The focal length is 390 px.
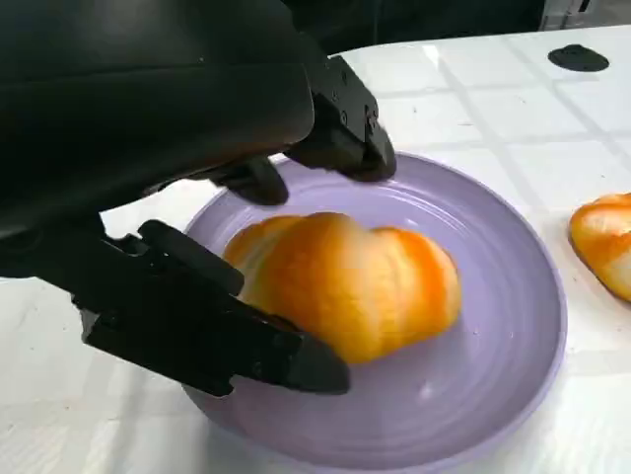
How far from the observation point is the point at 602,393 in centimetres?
17.4

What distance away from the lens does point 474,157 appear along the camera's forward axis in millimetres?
298

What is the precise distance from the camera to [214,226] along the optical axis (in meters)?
0.232

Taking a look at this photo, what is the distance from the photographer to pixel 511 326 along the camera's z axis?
18.9 cm

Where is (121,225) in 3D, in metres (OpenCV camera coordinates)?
(-0.136, -0.009, 0.264)

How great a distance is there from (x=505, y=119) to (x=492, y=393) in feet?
0.824

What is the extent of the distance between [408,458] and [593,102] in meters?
0.355

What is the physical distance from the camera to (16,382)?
0.191m

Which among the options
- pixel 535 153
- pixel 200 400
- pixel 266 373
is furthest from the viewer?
pixel 535 153

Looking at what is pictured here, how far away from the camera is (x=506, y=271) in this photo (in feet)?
0.683

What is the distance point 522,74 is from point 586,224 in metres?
0.238

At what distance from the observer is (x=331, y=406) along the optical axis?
0.566 ft

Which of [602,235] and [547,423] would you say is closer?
[547,423]

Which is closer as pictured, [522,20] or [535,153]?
[535,153]

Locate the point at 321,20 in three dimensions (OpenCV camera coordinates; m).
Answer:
(0.002, -0.333, 0.587)

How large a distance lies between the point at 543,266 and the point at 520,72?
280mm

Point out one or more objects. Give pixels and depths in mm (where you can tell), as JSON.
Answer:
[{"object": "purple plate", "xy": [493, 395], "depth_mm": 166}, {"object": "bread", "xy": [350, 281]}]

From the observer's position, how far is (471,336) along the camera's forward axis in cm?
19.1
